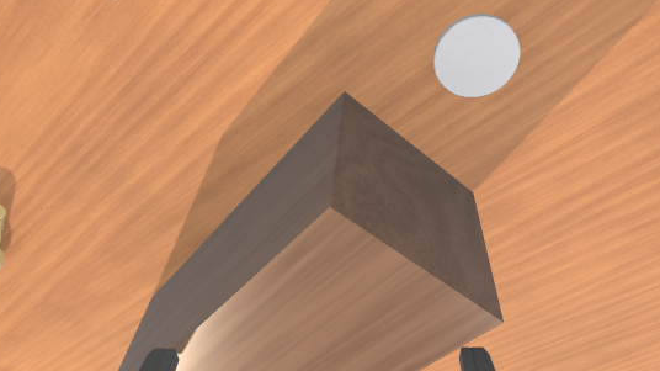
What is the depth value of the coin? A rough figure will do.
Its depth is about 0.11 m.

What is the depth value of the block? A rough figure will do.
Its depth is about 0.10 m.

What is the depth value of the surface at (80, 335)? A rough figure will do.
Its depth is about 0.18 m.

